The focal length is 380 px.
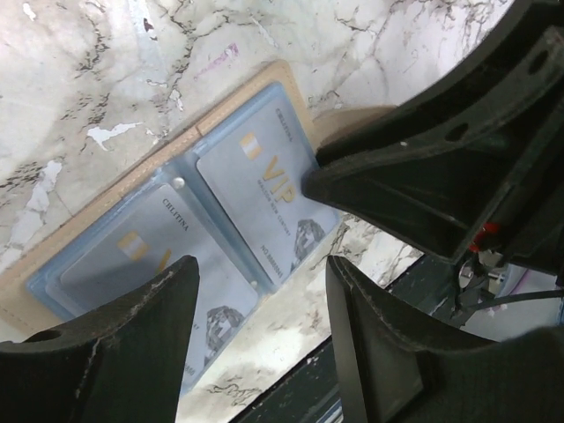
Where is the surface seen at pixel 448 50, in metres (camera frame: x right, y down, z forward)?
(0.127, -0.122, 0.289)

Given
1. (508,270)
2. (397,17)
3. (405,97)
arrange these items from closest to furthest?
(397,17) < (405,97) < (508,270)

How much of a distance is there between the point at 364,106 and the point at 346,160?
74 millimetres

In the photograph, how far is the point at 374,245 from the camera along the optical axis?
11.02 inches

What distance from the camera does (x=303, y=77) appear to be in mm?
203

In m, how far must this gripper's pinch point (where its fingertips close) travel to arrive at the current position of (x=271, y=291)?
0.068

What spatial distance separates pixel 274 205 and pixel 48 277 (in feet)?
0.345

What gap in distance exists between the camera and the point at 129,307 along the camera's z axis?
91mm

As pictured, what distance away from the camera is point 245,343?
0.712 feet

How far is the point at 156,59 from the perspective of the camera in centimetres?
15.2

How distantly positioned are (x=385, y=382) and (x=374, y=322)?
1.5 centimetres

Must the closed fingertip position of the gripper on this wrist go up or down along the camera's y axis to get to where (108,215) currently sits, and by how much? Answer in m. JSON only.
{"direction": "up", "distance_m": 0.019}

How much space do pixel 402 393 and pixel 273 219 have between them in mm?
143

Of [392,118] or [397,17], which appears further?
[397,17]

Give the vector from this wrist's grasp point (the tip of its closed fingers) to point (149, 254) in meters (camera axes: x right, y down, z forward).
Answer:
(-0.051, -0.002, 0.019)

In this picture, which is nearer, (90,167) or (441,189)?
(90,167)

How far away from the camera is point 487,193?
6.08 inches

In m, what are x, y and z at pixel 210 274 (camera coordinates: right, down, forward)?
(-0.035, 0.031, 0.186)

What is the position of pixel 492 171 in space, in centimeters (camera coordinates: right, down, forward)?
(8.4, -1.6, 15.2)

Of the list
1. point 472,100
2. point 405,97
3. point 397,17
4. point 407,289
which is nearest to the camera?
point 472,100

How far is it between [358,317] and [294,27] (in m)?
0.155

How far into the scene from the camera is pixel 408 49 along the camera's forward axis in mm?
256

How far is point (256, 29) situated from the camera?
179 mm

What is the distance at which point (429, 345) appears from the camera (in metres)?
0.063

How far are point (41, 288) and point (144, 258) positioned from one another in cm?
3.9

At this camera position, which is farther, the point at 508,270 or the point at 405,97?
the point at 508,270

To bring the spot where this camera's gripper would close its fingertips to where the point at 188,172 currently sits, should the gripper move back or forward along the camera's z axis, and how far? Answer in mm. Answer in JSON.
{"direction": "forward", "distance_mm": 22}
